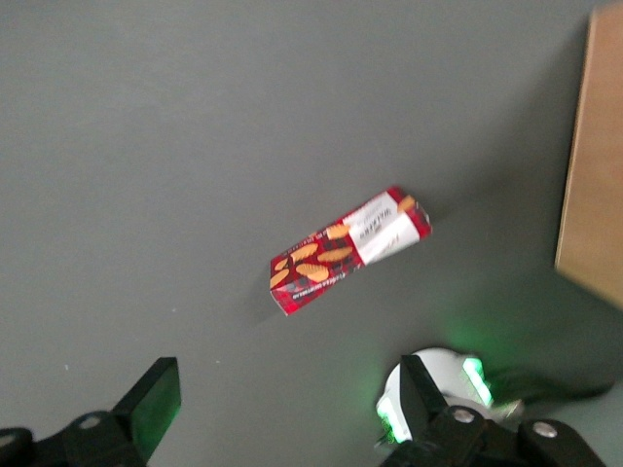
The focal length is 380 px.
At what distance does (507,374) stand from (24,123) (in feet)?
2.701

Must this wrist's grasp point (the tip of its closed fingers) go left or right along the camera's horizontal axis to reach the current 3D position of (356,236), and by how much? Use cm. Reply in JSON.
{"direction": "right", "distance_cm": 6.6}

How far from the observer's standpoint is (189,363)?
61.1cm

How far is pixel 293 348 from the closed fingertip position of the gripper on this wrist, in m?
0.467

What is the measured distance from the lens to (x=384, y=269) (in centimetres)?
57.5

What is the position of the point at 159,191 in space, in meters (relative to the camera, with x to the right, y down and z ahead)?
(-0.212, -0.065, 0.516)

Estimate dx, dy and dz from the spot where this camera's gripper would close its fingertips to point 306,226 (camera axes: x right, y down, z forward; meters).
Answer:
(0.000, -0.070, 0.382)

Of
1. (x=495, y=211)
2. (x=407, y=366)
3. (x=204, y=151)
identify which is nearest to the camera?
(x=407, y=366)

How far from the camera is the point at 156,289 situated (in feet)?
1.850

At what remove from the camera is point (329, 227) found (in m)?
0.541

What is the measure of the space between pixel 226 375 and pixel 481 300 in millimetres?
433

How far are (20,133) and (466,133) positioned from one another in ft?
1.920

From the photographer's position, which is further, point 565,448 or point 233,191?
point 233,191

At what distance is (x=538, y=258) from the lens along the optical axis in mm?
585

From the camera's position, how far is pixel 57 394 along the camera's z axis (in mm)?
615

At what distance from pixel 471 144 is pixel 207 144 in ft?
1.180

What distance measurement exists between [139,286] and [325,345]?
0.991 ft

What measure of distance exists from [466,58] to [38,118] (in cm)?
55.2

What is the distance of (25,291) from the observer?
0.552 meters

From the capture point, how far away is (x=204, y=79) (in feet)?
1.553

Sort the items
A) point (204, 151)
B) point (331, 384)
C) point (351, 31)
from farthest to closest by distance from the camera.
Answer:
point (331, 384) > point (204, 151) > point (351, 31)

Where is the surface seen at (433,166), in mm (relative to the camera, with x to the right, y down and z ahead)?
(167, -101, 528)

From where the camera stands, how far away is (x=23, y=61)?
454 mm

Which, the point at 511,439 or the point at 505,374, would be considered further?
the point at 505,374

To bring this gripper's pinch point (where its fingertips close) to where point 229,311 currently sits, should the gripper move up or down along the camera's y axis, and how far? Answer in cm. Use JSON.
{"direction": "down", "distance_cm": 6.1}

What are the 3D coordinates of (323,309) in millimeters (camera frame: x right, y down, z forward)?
(15, 112, 592)

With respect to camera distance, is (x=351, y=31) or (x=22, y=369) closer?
(x=351, y=31)
